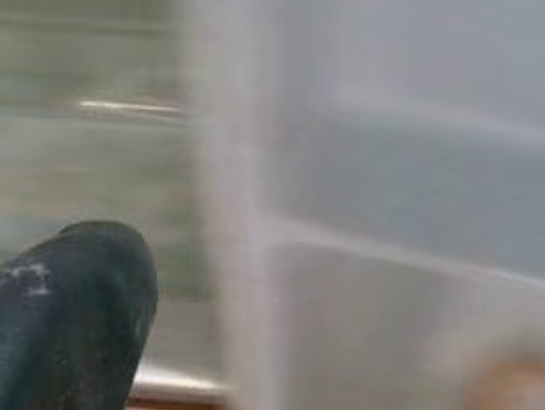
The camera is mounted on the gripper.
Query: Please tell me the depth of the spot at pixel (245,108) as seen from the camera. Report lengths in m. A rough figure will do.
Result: approx. 0.28 meters
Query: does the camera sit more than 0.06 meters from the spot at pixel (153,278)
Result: yes
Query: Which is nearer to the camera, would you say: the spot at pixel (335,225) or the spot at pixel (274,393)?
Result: the spot at pixel (335,225)
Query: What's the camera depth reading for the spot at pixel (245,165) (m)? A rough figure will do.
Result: approx. 0.30 meters
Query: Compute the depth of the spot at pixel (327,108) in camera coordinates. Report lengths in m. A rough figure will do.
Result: approx. 0.29 meters
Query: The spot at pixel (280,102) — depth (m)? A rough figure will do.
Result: approx. 0.29 meters
